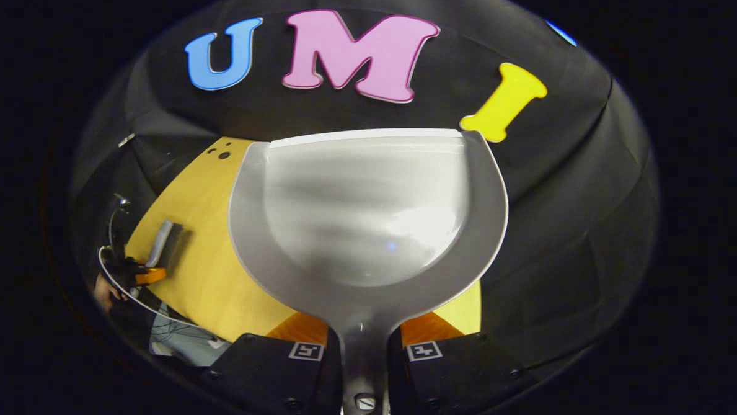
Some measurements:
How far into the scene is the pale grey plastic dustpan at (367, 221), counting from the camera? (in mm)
roughly 157 mm
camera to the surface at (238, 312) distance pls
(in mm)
roughly 318 mm
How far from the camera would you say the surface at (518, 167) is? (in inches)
roughly 20.7 in
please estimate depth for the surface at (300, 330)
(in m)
roughly 0.080 m
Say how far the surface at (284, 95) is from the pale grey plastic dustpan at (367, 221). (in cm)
roughly 57.5 cm
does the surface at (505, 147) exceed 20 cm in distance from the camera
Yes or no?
yes
